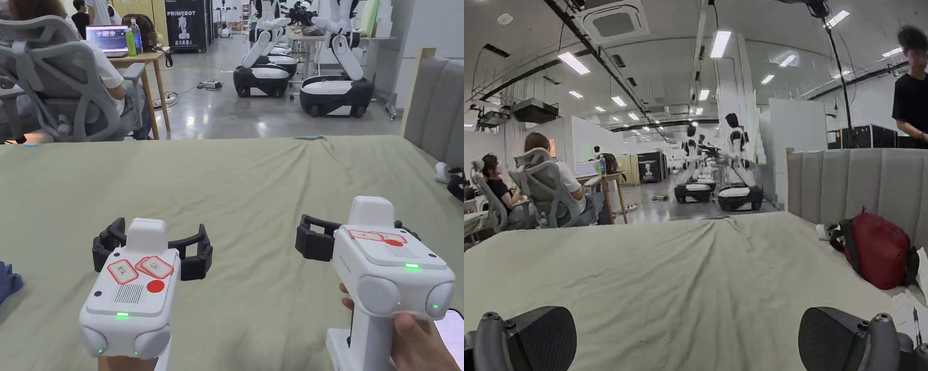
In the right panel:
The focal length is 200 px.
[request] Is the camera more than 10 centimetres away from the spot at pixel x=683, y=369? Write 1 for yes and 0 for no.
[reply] 1
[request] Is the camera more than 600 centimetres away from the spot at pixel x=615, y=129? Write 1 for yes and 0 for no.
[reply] 1
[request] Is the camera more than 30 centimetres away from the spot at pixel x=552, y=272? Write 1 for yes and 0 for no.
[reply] 1
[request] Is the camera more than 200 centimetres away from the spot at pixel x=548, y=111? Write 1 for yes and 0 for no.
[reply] 1
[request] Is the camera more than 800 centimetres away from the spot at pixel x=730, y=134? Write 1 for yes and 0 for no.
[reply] 0
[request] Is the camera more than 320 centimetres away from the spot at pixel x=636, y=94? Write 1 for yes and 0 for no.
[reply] 1
